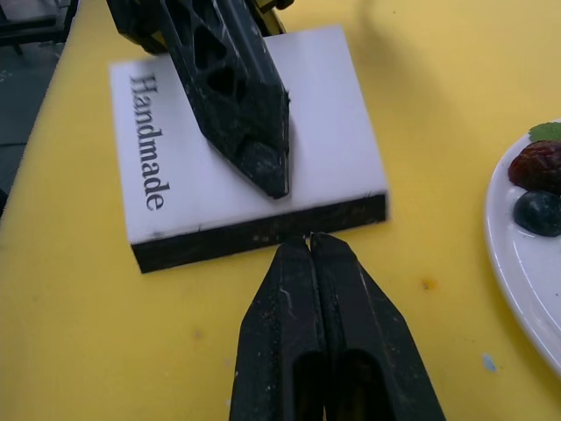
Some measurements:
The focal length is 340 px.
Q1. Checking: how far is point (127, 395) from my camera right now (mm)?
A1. about 91 millimeters

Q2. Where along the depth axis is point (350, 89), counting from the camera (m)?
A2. about 0.119 meters

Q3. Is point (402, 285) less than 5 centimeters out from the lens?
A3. no

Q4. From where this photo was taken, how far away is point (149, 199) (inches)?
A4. about 4.2 inches

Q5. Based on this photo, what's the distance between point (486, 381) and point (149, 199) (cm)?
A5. about 10.9 centimeters

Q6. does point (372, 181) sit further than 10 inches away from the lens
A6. no

